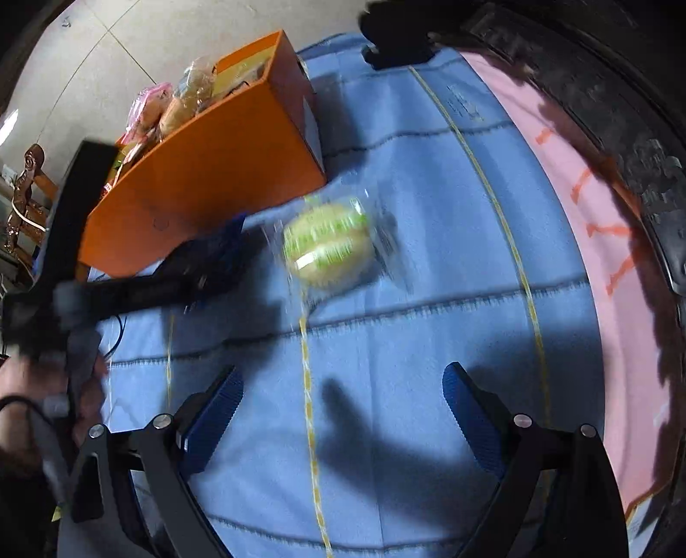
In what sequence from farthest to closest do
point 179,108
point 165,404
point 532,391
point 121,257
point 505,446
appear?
1. point 121,257
2. point 165,404
3. point 179,108
4. point 532,391
5. point 505,446

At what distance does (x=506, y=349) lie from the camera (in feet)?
0.509

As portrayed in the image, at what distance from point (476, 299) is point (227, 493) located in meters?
0.268

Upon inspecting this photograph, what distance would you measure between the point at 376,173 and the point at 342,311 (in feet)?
0.426

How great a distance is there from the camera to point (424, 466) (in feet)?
0.469

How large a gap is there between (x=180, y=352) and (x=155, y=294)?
10.4 centimetres

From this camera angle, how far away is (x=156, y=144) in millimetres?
193

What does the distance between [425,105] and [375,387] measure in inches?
11.71

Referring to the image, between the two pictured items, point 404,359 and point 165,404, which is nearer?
point 404,359

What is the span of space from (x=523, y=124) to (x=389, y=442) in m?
0.336

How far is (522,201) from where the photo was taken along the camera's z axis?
18.5 cm

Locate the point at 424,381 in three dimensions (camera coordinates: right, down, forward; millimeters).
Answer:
(55, 69, 164)

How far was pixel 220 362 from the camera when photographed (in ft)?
0.685

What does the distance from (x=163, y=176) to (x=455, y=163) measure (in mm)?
252

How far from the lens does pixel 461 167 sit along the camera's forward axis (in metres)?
0.211

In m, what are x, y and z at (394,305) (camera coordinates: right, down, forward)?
(0.037, 0.019, 0.188)

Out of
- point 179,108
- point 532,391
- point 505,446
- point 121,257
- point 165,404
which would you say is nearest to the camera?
point 505,446

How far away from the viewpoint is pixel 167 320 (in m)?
0.243

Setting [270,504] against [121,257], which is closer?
[270,504]

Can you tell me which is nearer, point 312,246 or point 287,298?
point 312,246

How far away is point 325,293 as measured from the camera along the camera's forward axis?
20.1 centimetres

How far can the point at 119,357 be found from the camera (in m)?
0.255

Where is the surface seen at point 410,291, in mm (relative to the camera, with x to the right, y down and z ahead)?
(48, 9, 189)
